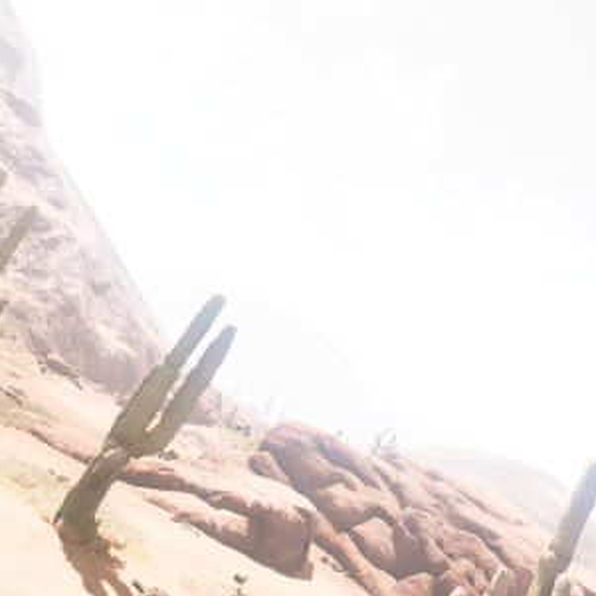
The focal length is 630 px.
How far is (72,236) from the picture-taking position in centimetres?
5031

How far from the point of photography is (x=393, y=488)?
70.6ft

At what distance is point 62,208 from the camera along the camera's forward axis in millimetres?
55580

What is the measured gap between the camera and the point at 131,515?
431 inches

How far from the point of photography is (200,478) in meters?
14.8

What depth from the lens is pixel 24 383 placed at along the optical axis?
20.5 meters

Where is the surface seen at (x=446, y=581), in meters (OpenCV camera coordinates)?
(3.88, 7.39, 17.12)

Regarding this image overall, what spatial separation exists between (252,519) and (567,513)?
26.9ft

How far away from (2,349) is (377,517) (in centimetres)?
1541

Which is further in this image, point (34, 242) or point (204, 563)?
point (34, 242)

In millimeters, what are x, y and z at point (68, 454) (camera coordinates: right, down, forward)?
(-4697, 3151, 12973)

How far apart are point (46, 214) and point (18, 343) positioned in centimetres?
2581

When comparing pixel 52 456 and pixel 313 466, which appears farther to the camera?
pixel 313 466

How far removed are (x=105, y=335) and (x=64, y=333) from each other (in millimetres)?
4359

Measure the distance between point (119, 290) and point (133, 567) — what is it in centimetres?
5220

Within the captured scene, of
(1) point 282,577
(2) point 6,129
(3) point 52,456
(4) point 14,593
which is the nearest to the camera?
(4) point 14,593

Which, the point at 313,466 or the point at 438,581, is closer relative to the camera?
the point at 438,581

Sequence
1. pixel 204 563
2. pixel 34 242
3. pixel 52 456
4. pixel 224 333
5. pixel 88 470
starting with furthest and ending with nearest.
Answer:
pixel 34 242 > pixel 52 456 > pixel 204 563 > pixel 224 333 > pixel 88 470

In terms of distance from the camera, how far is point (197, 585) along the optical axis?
865cm

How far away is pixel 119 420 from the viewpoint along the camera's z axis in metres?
8.73

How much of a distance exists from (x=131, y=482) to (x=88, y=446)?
120 centimetres

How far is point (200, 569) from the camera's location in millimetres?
10192

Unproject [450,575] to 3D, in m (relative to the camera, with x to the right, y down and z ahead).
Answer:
(4.00, 7.27, 17.21)
